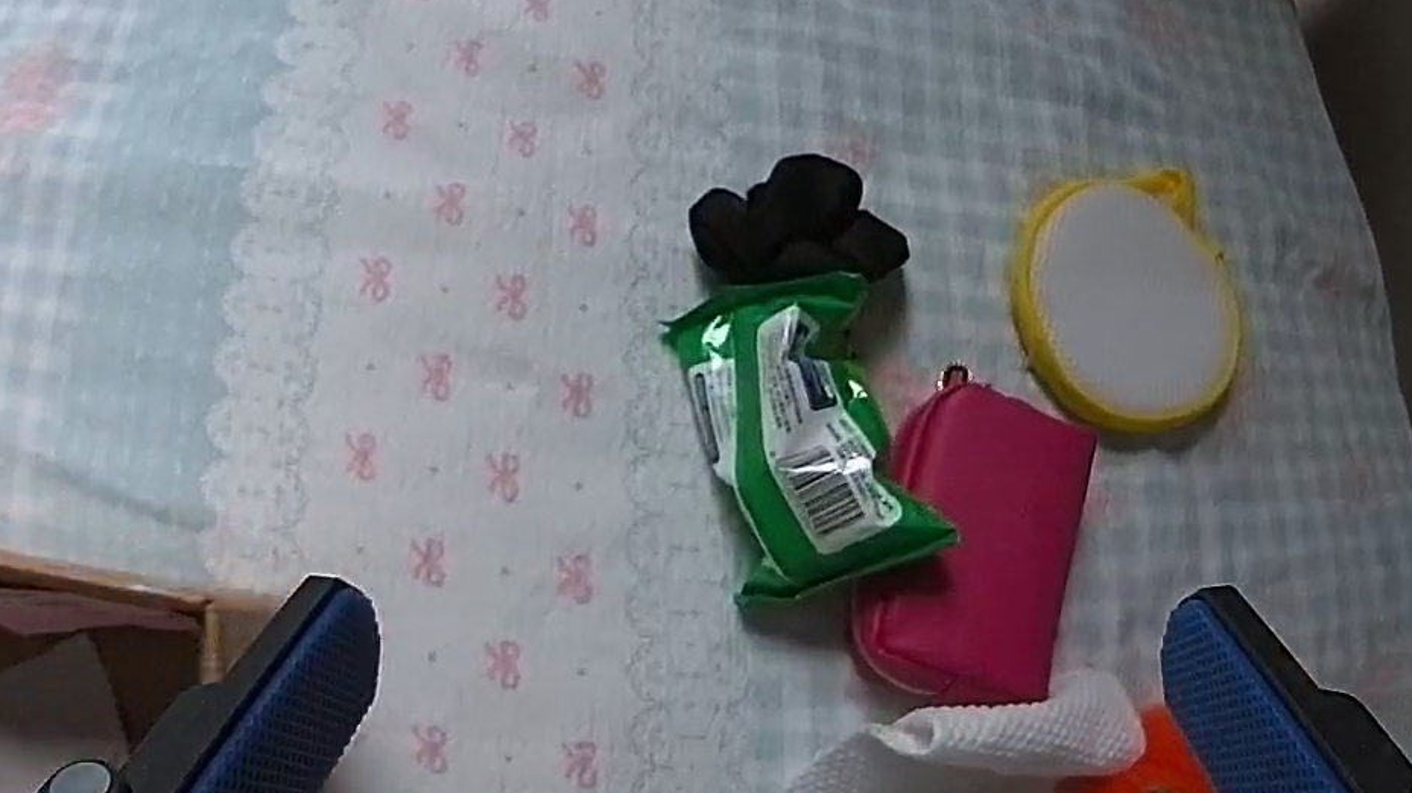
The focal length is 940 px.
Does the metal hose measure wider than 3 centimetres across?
I can't spot any metal hose.

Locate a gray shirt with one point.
I can't find the gray shirt in this picture.

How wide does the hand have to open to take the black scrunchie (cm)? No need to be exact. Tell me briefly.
Maybe 4 centimetres.

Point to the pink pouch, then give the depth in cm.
x=981, y=550, 29 centimetres

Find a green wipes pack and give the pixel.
x=798, y=444

